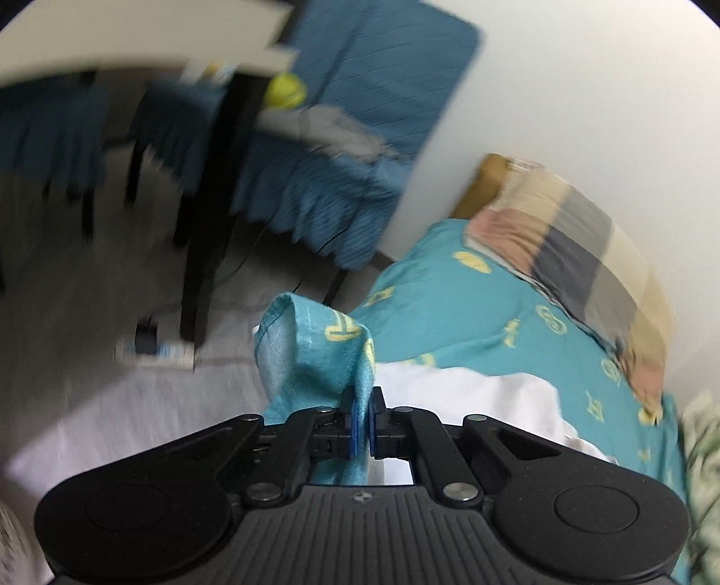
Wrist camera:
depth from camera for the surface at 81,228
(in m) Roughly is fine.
0.71 meters
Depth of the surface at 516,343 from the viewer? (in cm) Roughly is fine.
43 centimeters
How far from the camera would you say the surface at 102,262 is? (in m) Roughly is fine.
0.70 meters
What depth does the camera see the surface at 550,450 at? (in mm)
70 millimeters
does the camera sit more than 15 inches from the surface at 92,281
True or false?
true
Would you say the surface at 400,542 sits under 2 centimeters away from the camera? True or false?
false
